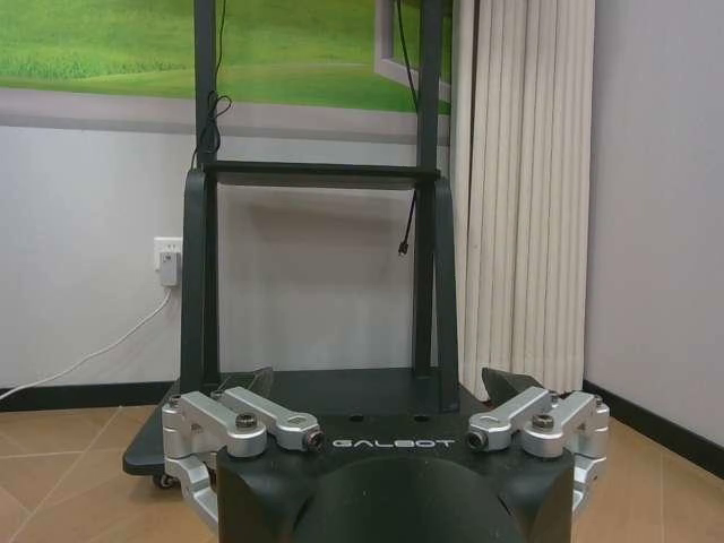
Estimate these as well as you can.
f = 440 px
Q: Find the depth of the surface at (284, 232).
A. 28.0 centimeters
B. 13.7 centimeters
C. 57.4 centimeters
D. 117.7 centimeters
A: D. 117.7 centimeters
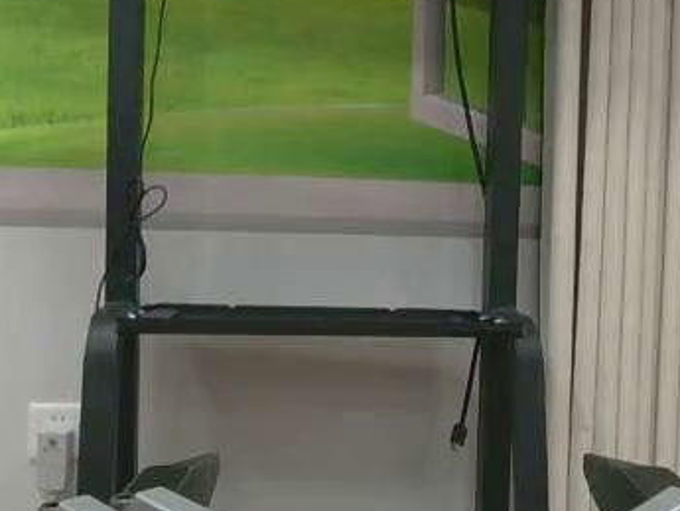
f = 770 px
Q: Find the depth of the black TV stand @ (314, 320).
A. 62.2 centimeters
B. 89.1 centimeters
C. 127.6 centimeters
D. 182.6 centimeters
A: B. 89.1 centimeters
